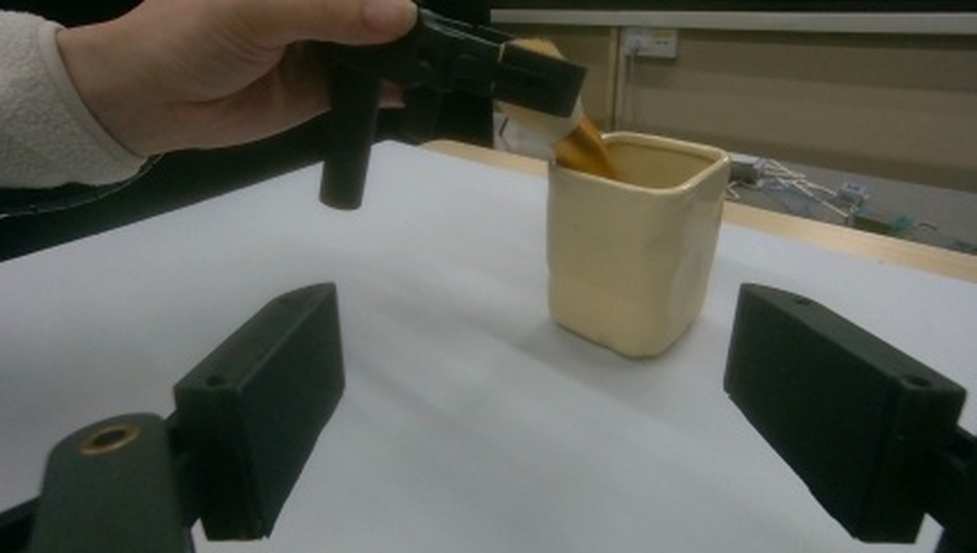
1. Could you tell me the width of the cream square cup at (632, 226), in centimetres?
9.9
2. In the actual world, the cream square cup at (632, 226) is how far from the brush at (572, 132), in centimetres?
6.0
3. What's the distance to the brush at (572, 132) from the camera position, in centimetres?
26.5
